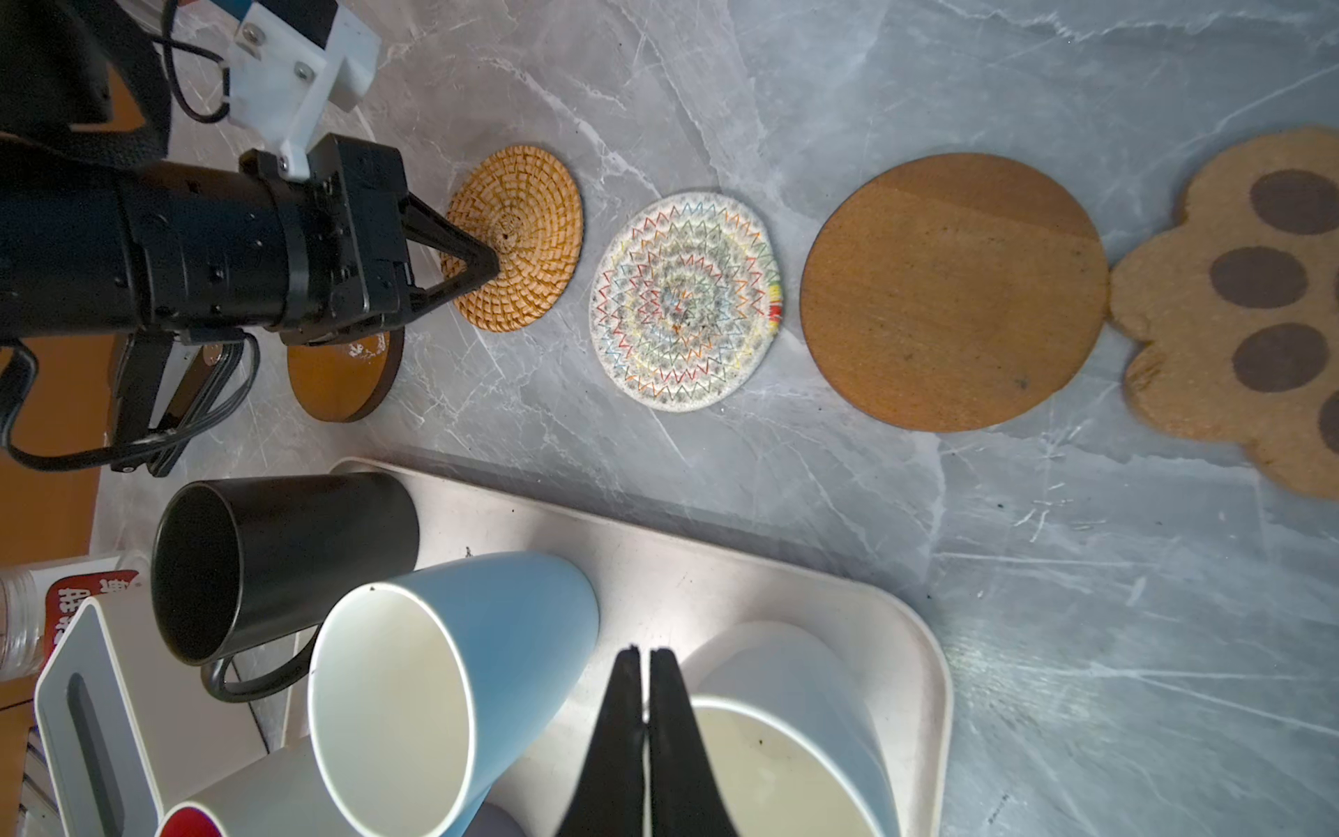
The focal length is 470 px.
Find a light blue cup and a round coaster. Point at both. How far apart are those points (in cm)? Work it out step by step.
Light blue cup: pixel (522, 602), depth ~ 19.6 cm
Round coaster: pixel (952, 290), depth ~ 19.2 cm
Offset in the image plane ~ 21.4 cm
Depth offset = 19.6 - 19.2 = 0.4 cm
Distance = sqrt(offset in the image plane**2 + depth offset**2) = sqrt(21.4**2 + 0.4**2) = 21.4 cm
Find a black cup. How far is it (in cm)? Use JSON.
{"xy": [326, 529], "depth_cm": 25.4}
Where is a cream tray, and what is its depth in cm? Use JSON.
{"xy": [689, 579], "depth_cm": 23.3}
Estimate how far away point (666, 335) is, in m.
0.24
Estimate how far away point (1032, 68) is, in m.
0.20
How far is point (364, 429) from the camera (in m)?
0.34
